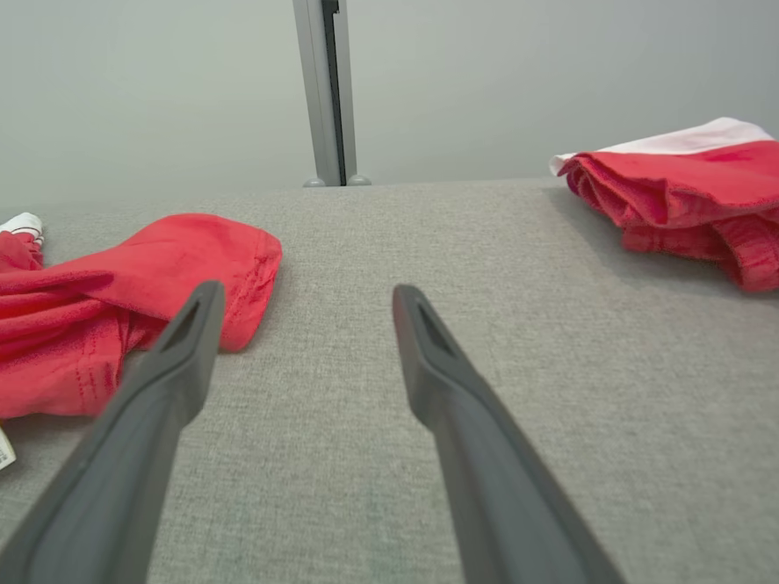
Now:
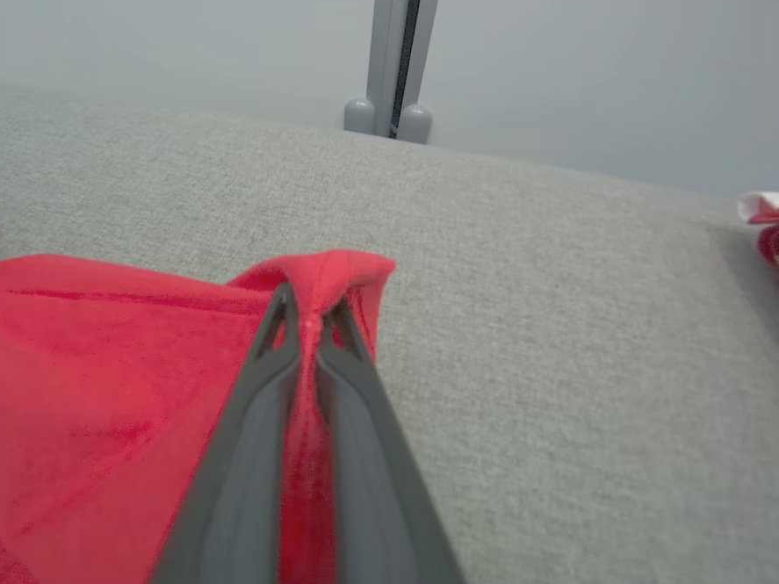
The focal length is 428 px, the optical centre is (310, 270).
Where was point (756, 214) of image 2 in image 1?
[560, 169]
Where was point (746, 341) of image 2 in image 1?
[558, 235]
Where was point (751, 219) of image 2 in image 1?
[558, 173]
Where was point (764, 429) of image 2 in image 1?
[567, 271]
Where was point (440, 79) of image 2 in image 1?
[370, 155]
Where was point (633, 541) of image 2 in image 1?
[481, 327]
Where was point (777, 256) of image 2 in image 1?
[578, 189]
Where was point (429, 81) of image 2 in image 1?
[362, 157]
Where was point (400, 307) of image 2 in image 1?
[336, 256]
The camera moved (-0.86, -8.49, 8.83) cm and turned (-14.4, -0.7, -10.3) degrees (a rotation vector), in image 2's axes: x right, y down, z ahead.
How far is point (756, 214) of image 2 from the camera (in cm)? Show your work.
In image 1: (560, 169)
Lens distortion: too large to triangulate
Depth by eye ≈ 18.7 cm
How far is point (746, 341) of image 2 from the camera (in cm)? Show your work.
In image 1: (558, 235)
Lens distortion: too large to triangulate
Depth by eye ≈ 15.9 cm
